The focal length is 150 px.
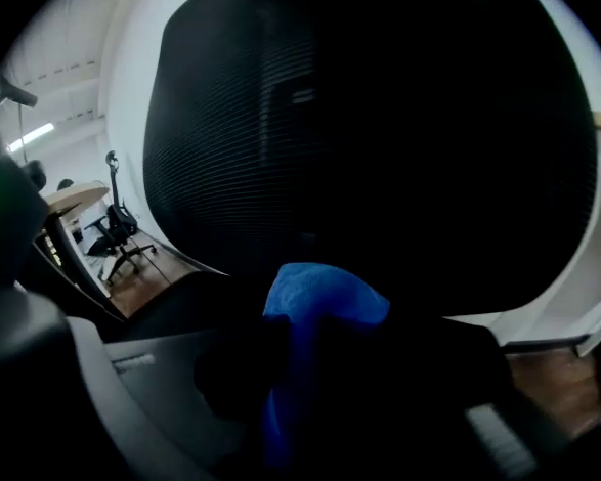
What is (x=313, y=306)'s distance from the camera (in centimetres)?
9.5

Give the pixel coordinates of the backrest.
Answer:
[370,133]

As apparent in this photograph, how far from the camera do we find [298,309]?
0.312 ft

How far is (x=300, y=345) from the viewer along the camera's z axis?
0.090 metres

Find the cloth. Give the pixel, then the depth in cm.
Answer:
[313,316], 9.4 cm

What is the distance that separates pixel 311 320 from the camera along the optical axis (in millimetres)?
93
